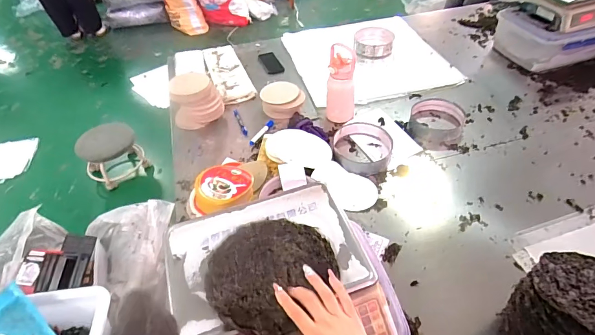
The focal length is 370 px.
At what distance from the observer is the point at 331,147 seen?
1180 mm

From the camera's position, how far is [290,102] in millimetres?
1316

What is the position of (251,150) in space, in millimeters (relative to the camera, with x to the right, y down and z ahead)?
(-152, -57, 1213)

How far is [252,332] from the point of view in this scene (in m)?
0.517

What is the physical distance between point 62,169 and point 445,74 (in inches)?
78.06

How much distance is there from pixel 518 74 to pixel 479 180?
650 mm

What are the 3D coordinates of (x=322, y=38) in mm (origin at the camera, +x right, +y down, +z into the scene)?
(114, -588, 1676)

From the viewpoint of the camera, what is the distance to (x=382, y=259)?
0.926 metres

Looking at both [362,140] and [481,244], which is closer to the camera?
[481,244]

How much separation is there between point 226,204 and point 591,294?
73.2 centimetres

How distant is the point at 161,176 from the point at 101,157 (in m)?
0.350

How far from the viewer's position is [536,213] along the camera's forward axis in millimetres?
1003

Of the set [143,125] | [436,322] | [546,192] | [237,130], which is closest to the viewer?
[436,322]

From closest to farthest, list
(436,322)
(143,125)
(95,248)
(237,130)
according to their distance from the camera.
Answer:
(95,248) → (436,322) → (237,130) → (143,125)

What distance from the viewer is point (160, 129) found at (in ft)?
7.534

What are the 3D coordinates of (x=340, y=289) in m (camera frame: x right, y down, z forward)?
(0.061, 0.172, 0.519)

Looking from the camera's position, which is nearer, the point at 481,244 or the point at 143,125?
the point at 481,244

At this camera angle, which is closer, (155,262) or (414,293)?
(155,262)

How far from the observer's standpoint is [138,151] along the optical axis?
79.38 inches

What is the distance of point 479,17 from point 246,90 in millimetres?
1255

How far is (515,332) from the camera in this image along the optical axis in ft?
2.238

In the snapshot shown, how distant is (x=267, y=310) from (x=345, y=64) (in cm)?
84.3

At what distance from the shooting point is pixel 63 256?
677 mm
